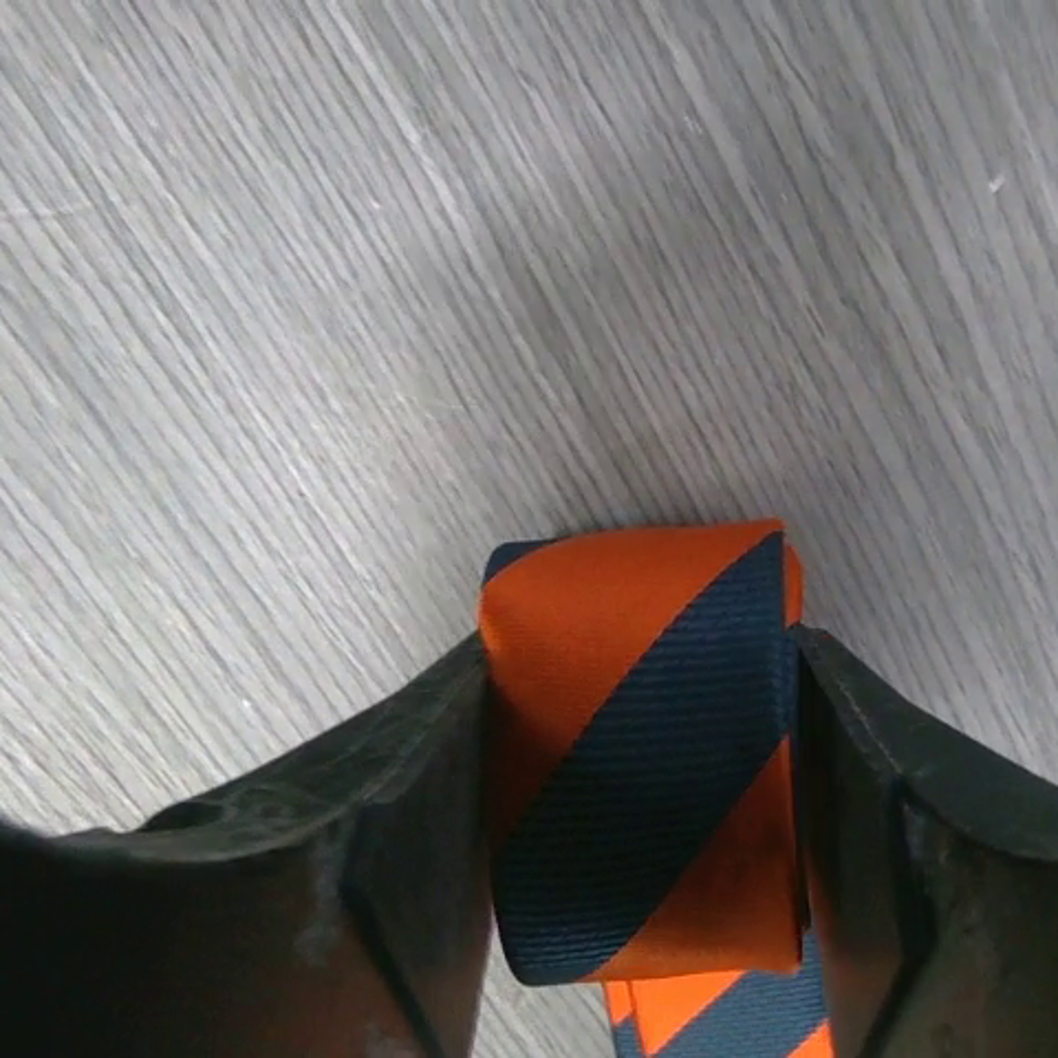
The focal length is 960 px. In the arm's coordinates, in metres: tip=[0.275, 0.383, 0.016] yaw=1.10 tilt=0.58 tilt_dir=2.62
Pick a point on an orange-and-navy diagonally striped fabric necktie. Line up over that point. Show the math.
Orange-and-navy diagonally striped fabric necktie: pixel (633, 616)
Spot straight below the gripper: (649, 639)
Gap right in the image ~ -0.002 m
Gap up in the image ~ 0.016 m
Image right, in the arm's axes = (cos(yaw), sin(yaw)) = (cos(1.10), sin(1.10)) = (0.454, 0.891)
Image up, in the arm's axes = (-sin(yaw), cos(yaw)) = (-0.891, 0.454)
Move = gap right * image right + gap up * image up = -0.002 * (0.454, 0.891) + 0.016 * (-0.891, 0.454) = (-0.015, 0.005) m
New position = tip + move = (0.275, 0.383) + (-0.015, 0.005) = (0.260, 0.388) m
Distance to move = sqrt((-0.015)**2 + 0.005**2) = 0.016 m
Lined up to begin with (within 0.02 m)? 0.016 < 0.02, so yes
